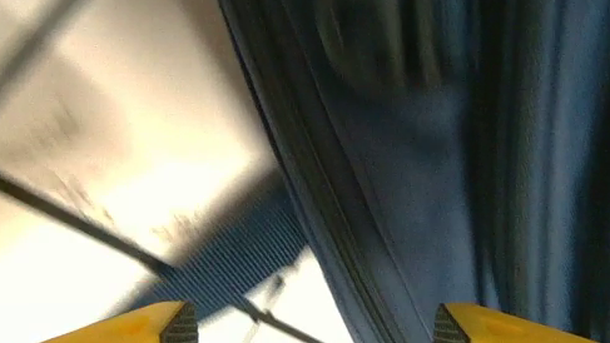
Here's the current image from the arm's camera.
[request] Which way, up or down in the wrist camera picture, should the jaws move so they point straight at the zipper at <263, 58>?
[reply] Up
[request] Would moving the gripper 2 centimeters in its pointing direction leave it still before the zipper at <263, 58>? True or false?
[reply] True
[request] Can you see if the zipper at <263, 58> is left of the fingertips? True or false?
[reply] True
